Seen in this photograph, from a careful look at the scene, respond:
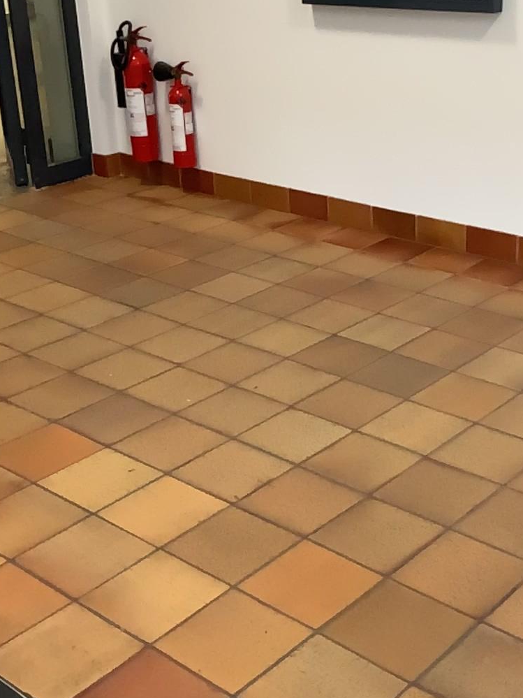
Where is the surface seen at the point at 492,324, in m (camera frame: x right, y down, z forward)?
(0.81, -0.08, 3.86)

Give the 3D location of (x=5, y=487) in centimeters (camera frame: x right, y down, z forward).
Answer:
(-67, 36, 300)

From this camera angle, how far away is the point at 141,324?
13.1 feet

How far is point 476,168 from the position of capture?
4437mm

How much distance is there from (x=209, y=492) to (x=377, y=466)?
457 mm

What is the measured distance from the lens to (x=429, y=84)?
4446mm

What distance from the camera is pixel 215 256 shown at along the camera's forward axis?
4627 millimetres

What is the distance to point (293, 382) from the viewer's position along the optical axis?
350cm

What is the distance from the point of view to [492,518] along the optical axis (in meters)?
2.75

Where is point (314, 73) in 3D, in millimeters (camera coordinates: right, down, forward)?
(232, -1210, 4826)

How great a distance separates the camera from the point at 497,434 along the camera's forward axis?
10.3ft

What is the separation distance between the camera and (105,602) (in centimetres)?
253

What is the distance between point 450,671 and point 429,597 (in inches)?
9.6

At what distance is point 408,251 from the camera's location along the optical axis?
15.0 feet
